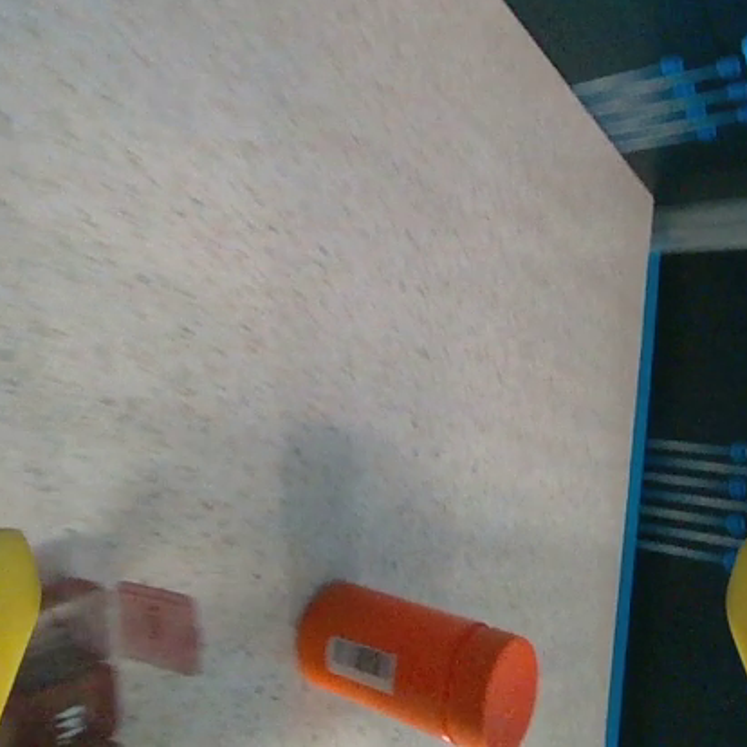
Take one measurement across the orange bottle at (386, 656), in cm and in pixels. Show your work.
Actual span ≈ 11.9 cm
Opposite edges: (297, 627), (535, 706)
Span in pixels = √((535 - 297)² + (706 - 627)²) = 251 px
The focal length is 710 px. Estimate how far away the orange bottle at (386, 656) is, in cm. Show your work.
Distance = focal length × actual span / span in pixels = 710 × 11.9 / 251 = 33.7 cm
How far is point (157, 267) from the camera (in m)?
0.296
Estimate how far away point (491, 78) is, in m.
0.517
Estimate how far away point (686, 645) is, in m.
0.705
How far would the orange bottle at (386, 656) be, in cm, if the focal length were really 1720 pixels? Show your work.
Distance = focal length × actual span / span in pixels = 1720 × 11.9 / 251 = 81.5 cm
